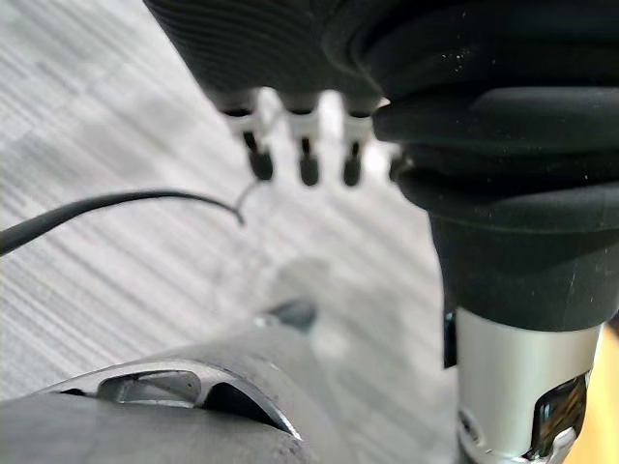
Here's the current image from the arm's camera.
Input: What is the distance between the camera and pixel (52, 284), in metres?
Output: ~0.458 metres.
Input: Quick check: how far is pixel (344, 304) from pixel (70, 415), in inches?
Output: ~20.1 inches.
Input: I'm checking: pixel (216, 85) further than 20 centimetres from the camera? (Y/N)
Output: N.
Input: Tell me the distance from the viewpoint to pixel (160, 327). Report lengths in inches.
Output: ~19.3 inches.
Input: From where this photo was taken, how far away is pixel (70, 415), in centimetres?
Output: ~9.0 centimetres.
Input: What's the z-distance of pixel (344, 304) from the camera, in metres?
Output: ~0.578 metres.
